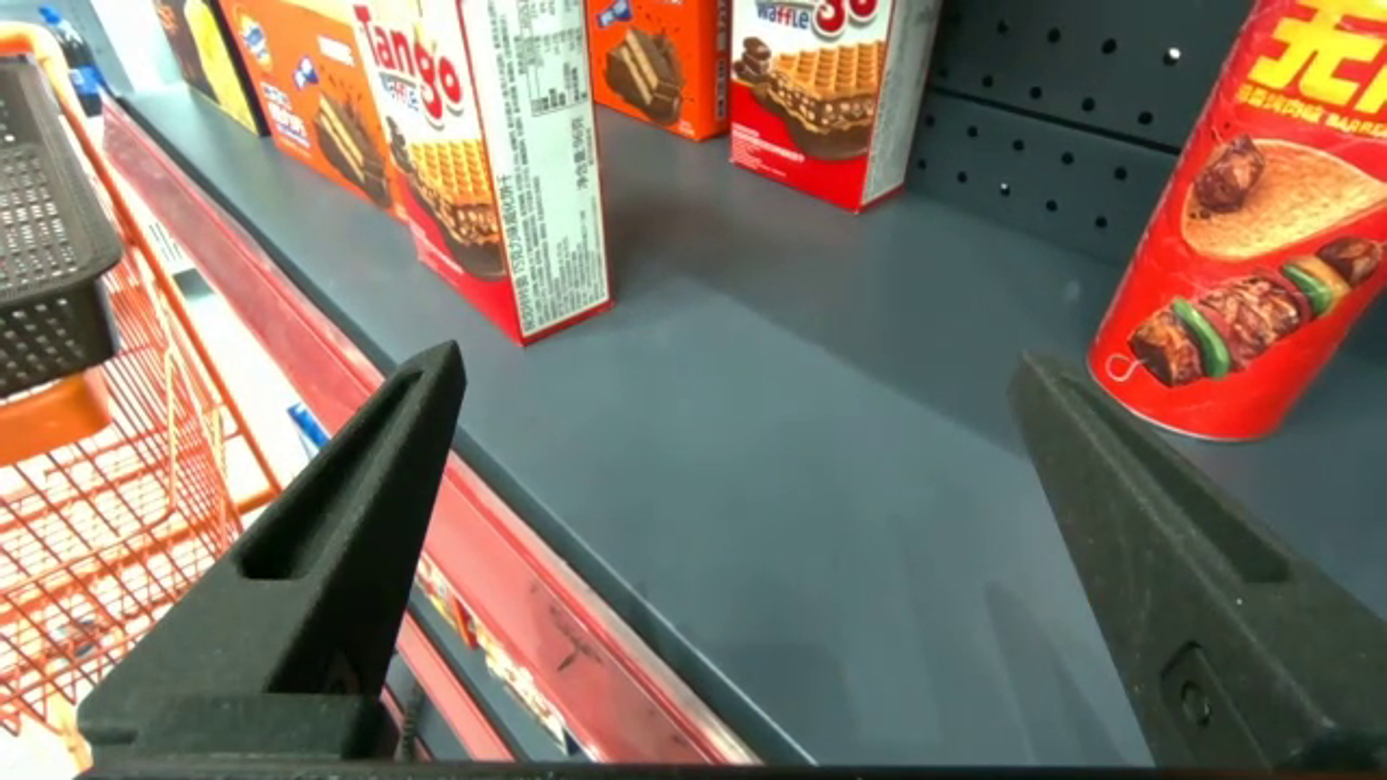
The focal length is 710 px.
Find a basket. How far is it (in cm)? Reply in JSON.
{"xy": [66, 269], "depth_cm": 48.8}
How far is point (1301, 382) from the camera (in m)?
0.25
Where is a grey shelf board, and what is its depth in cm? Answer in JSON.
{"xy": [748, 443], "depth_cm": 27.0}
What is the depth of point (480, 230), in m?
0.29
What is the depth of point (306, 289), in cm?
35.9
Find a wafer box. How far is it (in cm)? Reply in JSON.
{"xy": [831, 55], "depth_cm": 36.7}
